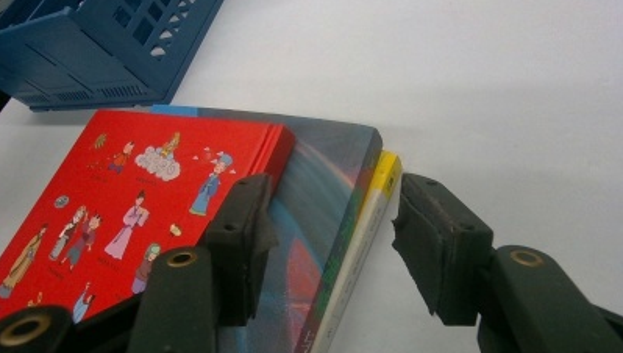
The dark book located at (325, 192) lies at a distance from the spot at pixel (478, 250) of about eight centimetres.
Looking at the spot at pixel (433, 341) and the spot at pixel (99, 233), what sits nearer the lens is the spot at pixel (433, 341).
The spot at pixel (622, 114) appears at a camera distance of fifteen centimetres.
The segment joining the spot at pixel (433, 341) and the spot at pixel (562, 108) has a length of twelve centimetres.
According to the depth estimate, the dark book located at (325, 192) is fifteen centimetres from the camera.
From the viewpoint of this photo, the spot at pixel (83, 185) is twenty-one centimetres away.
